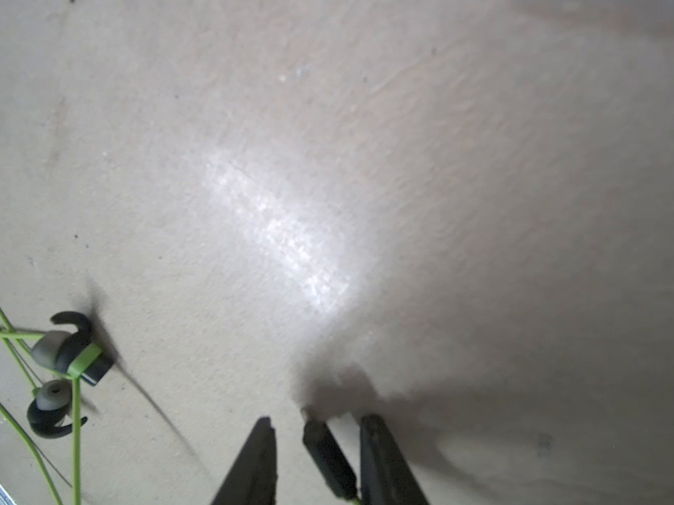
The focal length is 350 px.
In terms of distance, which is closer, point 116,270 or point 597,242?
point 597,242

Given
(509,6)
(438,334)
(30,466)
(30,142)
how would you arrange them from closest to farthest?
(509,6)
(438,334)
(30,142)
(30,466)

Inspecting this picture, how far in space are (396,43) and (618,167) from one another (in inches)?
1.77

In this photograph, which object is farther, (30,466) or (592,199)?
(30,466)

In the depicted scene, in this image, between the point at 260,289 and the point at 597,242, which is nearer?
the point at 597,242

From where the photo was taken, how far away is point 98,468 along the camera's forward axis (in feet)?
0.555

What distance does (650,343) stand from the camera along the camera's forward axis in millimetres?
70

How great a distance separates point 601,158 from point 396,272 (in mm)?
43

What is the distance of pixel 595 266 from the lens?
6.9 centimetres

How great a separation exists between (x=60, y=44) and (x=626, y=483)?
179 millimetres

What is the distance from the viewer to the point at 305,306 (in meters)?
0.095

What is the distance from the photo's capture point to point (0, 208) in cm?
13.3

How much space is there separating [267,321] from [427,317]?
4.6cm

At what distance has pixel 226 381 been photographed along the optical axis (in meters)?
0.116

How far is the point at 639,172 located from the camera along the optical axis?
0.062 m

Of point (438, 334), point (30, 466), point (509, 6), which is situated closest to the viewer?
point (509, 6)

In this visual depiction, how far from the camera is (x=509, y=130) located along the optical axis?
0.219ft

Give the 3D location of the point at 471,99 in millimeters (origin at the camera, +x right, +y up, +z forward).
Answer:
(25, 27, 67)

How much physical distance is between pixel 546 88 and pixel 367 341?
64 millimetres

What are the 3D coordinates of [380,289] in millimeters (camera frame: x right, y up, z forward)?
(10, -8, 86)

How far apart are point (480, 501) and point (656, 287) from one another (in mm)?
65

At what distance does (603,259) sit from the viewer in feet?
0.224

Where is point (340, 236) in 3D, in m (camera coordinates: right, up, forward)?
(0.001, 0.004, 0.085)
